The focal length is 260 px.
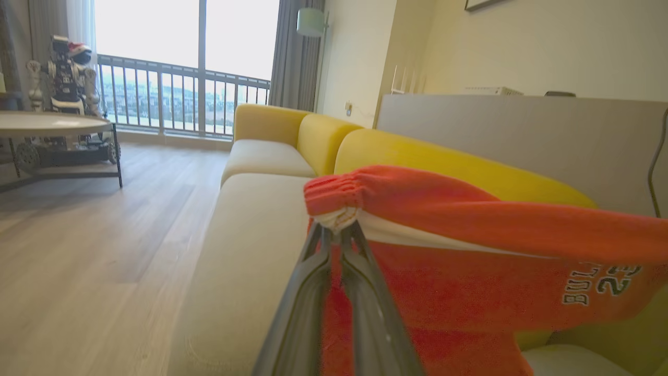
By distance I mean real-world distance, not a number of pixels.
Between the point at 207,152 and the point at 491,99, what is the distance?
8.735 ft

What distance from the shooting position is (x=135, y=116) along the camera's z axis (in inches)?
105.14

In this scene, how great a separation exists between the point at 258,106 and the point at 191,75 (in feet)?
3.671

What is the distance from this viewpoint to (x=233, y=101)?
2896 mm

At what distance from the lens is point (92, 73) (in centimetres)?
176.8

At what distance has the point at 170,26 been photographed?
2.547 meters

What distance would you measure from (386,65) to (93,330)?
1.739 metres

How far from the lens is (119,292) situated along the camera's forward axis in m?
0.875

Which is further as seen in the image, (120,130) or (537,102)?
(120,130)

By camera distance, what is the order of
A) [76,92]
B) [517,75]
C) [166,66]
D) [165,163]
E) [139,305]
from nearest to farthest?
[139,305], [517,75], [76,92], [165,163], [166,66]

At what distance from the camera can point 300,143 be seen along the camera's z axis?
6.996 feet

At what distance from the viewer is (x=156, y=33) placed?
2526mm

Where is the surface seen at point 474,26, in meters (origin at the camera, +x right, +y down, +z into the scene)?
(0.694, -0.744, 1.223)

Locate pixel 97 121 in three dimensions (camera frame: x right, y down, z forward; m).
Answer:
(-1.380, -0.339, 1.458)

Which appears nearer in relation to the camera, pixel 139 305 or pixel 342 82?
pixel 139 305

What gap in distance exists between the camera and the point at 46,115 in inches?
56.13

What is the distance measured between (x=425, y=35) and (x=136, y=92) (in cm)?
281.9
